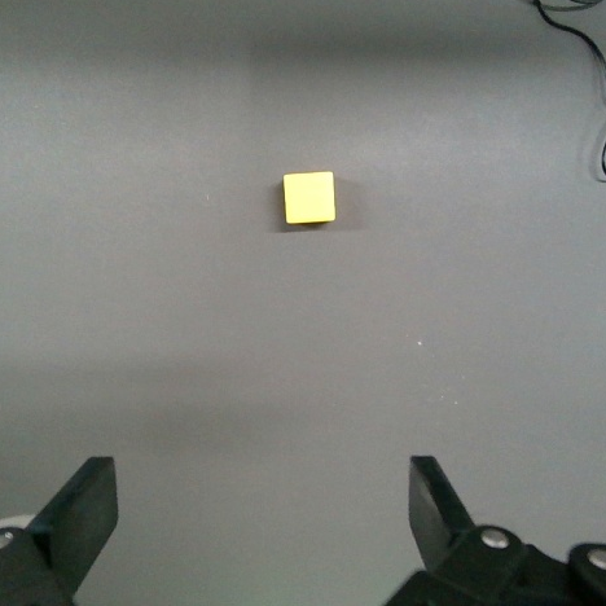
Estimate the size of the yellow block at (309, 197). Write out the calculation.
Actual size ~ 5.0 cm
Edge pixels: (308, 172), (310, 222)
Apparent size = sqrt((310 - 308)**2 + (222 - 172)**2) = 50 px
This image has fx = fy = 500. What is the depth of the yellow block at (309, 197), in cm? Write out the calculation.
Depth = focal length * actual size / apparent size = 500 * 5.0 / 50 = 50.0 cm
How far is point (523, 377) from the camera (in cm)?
58.7
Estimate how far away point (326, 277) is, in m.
0.575
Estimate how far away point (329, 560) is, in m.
0.635
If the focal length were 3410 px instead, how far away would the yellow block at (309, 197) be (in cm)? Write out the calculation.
Depth = focal length * actual size / apparent size = 3410 * 5.0 / 50 = 341.0 cm
